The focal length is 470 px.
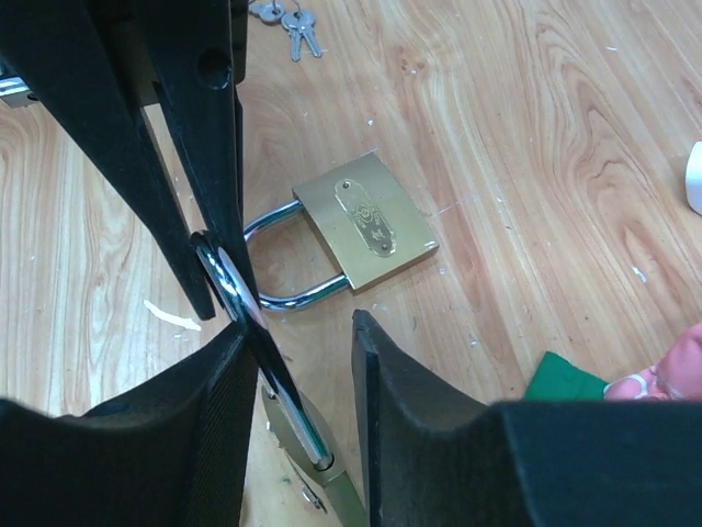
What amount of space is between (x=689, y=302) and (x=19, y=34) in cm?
29.0

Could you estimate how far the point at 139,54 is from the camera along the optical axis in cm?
10.4

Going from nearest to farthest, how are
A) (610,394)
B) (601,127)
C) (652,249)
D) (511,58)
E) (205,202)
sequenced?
1. (205,202)
2. (610,394)
3. (652,249)
4. (601,127)
5. (511,58)

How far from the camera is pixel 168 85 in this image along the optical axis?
104 millimetres

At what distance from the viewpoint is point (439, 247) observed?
0.253m

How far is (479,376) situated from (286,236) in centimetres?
11.9

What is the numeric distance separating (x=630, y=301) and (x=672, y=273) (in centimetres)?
3.1

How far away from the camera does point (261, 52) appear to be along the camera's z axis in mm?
307

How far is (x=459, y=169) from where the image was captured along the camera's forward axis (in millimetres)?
274

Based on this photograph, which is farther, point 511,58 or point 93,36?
point 511,58

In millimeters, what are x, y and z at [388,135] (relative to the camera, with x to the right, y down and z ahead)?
(22, -76, 282)

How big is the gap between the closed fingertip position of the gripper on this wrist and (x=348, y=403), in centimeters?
8.4

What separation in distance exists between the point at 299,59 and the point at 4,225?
20.1 cm

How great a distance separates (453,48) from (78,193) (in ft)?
0.822

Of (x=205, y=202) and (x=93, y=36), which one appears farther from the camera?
(x=205, y=202)

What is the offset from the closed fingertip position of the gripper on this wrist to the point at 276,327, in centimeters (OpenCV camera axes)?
(-2.3, 1.3, 8.2)

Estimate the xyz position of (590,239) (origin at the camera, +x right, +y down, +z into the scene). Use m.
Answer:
(0.128, -0.013, 0.258)

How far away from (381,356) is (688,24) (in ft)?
1.205

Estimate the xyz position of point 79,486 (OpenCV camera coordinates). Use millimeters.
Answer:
(-27, 23, 46)

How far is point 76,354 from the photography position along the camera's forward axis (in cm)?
22.1

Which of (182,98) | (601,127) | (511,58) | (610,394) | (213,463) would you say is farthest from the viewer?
(511,58)

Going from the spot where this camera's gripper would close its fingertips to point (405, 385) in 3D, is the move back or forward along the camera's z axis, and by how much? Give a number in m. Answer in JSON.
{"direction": "back", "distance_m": 0.062}

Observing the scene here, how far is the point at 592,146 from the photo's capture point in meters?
0.284

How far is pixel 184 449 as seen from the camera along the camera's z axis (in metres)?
0.069

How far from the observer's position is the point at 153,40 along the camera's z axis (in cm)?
9.5

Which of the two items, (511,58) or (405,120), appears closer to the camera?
(405,120)

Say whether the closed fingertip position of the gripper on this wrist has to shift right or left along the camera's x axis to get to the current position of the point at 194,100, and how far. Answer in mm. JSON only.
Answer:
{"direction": "left", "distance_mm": 23}
